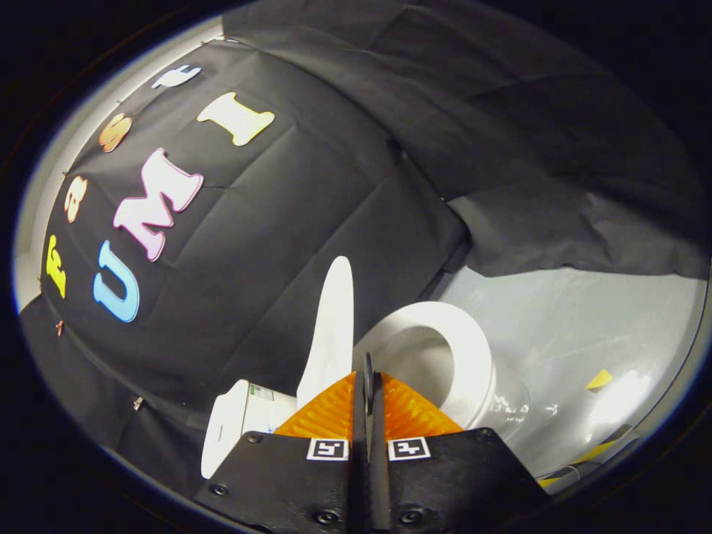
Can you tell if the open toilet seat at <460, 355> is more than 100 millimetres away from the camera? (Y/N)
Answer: Y
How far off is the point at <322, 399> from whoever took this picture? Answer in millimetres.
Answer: 101 millimetres
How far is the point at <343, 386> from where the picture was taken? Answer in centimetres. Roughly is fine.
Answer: 11 centimetres
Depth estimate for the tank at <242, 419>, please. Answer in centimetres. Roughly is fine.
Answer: 33 centimetres
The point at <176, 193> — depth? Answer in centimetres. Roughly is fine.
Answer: 58 centimetres
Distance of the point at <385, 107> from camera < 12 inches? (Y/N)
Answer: N
